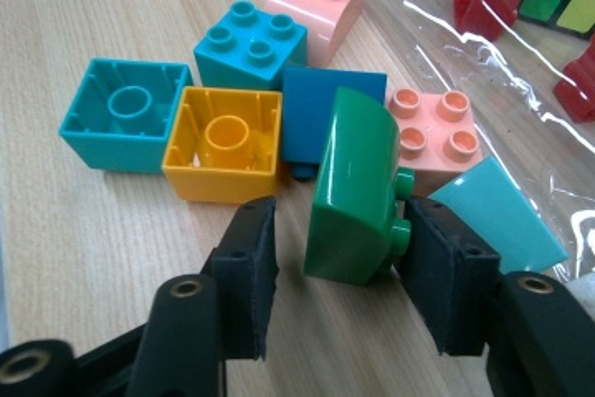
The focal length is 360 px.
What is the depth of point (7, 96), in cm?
13.7
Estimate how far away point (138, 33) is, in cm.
15.7
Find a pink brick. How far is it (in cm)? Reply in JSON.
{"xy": [435, 131], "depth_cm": 11.5}
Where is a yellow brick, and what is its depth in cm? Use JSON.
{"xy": [225, 144], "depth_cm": 11.5}
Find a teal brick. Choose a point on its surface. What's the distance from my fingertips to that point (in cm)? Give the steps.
Where the fingertips would meet: pixel (338, 219), depth ≈ 11.2 cm
Teal brick: pixel (126, 113), depth ≈ 11.7 cm
Ahead = object depth - fingertip depth = 11.7 - 11.2 = 0.5 cm
Right of the fingertips ≈ -6.9 cm
Down from the fingertips ≈ -3.4 cm
Total distance = sqrt(ahead^2 + right^2 + down^2) = sqrt(0.5^2 + (-6.9)^2 + (-3.4)^2) = 7.7 cm
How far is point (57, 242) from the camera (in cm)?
11.2
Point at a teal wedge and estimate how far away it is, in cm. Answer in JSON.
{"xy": [496, 215], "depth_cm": 9.3}
